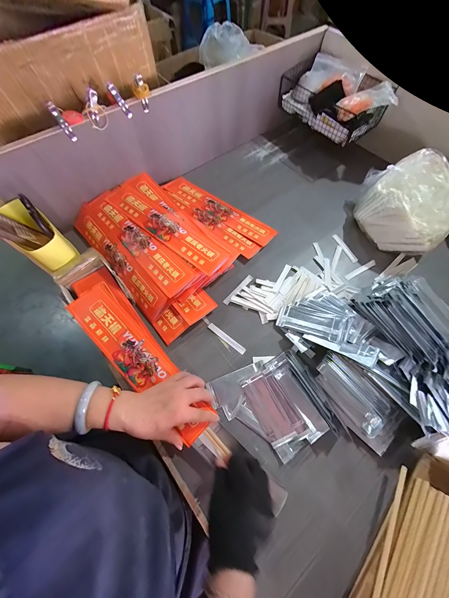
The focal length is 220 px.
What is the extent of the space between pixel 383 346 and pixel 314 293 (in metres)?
0.16

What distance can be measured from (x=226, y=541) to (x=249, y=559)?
0.102ft

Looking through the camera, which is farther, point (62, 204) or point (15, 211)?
point (62, 204)

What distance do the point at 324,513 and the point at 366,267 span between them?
491mm

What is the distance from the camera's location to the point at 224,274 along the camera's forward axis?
0.53 meters

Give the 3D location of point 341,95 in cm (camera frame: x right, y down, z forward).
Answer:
(31.5, -54.7, 60.3)

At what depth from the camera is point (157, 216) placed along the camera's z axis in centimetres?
51.5

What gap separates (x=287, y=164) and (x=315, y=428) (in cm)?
70.6

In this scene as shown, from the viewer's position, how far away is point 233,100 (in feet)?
1.98

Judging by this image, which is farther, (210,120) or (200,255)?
(210,120)

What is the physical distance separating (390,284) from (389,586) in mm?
476

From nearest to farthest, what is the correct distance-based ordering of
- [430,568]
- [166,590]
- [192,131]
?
[166,590], [430,568], [192,131]

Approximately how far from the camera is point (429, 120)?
596mm

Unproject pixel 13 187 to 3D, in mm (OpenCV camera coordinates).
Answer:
(-477, -251, 508)

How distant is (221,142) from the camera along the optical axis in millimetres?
673

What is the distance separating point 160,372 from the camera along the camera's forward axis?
15.53 inches

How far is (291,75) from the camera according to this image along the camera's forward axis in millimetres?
652

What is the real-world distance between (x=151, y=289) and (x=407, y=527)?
0.56 m

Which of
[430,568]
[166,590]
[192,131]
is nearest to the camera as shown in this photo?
[166,590]

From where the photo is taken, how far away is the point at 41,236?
1.642 ft

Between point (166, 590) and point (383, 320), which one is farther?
point (383, 320)

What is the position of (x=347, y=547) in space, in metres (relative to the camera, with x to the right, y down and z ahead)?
(0.188, 0.378, 0.342)

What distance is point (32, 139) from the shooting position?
41.4 centimetres
